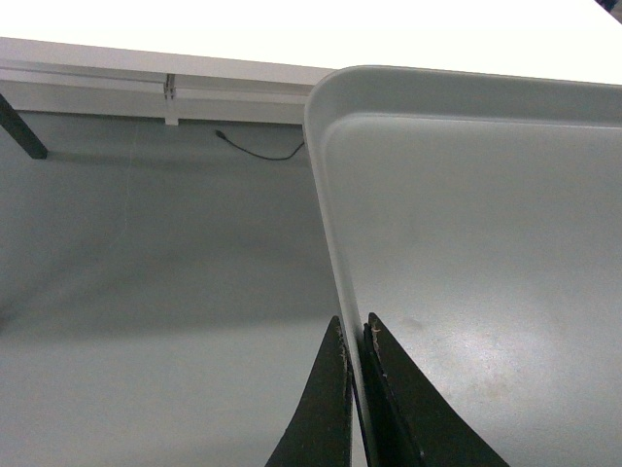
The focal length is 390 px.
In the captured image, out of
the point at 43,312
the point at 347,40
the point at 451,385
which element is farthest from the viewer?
the point at 43,312

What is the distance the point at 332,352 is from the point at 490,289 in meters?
0.06

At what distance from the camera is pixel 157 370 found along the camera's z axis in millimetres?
881

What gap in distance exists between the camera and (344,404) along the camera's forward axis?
0.07m

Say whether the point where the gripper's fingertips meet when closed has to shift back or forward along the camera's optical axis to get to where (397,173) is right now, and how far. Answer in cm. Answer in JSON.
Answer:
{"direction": "forward", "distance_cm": 3.9}

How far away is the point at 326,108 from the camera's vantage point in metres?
0.14

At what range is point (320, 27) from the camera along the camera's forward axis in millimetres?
413

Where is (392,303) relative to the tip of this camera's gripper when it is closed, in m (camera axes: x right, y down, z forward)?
(0.012, -0.005, 0.010)

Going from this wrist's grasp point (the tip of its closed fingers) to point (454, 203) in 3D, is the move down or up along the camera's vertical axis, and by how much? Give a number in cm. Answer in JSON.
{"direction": "up", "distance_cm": 3.6}

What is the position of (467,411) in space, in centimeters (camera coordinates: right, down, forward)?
(3.6, 4.1, 9.4)

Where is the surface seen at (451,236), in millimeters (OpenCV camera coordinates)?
(43, -1, 128)

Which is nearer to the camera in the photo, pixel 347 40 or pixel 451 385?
pixel 451 385

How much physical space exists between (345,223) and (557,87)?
0.406ft

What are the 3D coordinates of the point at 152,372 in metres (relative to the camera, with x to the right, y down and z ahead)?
(-0.375, 0.295, 0.876)

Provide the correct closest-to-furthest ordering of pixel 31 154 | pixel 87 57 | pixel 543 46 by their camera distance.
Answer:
pixel 87 57, pixel 543 46, pixel 31 154

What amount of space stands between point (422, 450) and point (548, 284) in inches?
3.43

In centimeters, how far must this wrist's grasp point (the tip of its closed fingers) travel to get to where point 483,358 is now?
3.7

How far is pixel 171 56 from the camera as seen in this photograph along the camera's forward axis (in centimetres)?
33.7

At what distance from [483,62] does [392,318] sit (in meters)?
0.44

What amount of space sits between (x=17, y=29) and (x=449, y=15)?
47.1cm

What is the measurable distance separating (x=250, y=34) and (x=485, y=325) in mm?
364

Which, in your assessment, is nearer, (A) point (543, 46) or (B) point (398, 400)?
(B) point (398, 400)

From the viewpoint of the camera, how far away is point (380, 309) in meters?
0.11

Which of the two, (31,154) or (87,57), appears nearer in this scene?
(87,57)

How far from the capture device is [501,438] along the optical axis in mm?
96

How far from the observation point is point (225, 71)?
353 millimetres

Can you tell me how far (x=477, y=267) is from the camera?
0.400 ft
